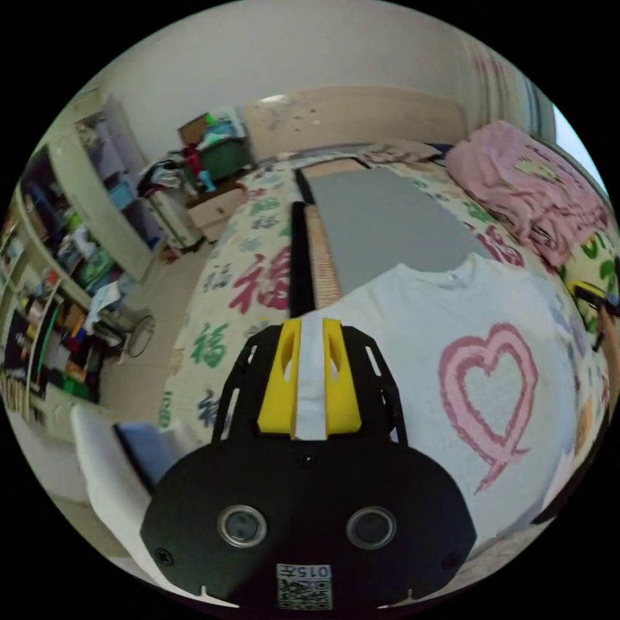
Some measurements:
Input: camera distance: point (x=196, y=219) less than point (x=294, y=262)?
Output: no
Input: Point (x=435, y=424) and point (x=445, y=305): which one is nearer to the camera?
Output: Closer: point (x=435, y=424)
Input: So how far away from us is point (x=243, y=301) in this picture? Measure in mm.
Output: About 447 mm from the camera.
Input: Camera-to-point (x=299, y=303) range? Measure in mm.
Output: Approximately 380 mm.
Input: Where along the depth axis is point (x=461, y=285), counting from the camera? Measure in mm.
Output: I'd say 335 mm.
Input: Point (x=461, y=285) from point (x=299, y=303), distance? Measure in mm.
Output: About 380 mm, straight-line.
